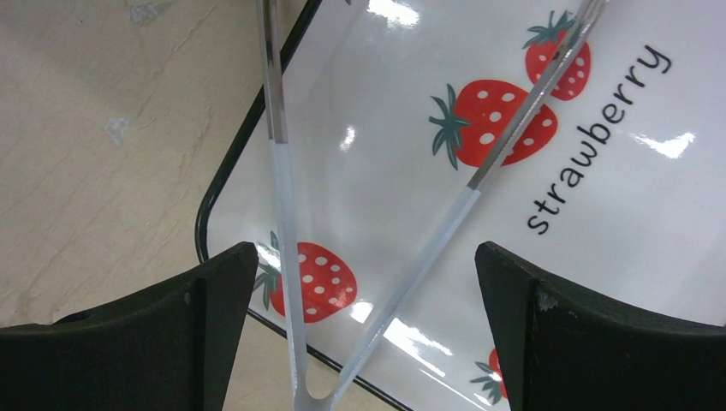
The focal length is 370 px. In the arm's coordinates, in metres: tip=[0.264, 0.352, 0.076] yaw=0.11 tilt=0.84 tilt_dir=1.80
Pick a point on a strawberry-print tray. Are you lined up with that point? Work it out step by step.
Strawberry-print tray: pixel (412, 73)
Spot straight below the gripper: (381, 232)
Error right in the image ≈ 0.017 m
Error up in the image ≈ 0.086 m
Image right, in the arm's axes = (cos(yaw), sin(yaw)) = (cos(0.11), sin(0.11)) = (0.994, 0.110)
Image up, in the arm's axes = (-sin(yaw), cos(yaw)) = (-0.110, 0.994)
Move = error right * image right + error up * image up = 0.017 * (0.994, 0.110) + 0.086 * (-0.110, 0.994) = (0.007, 0.087) m
Target = tip + move = (0.264, 0.352) + (0.007, 0.087) = (0.271, 0.439) m
Length of the move = sqrt(0.007^2 + 0.087^2) = 0.087 m
Lined up (within 0.02 m)? 0.087 >= 0.02, so no
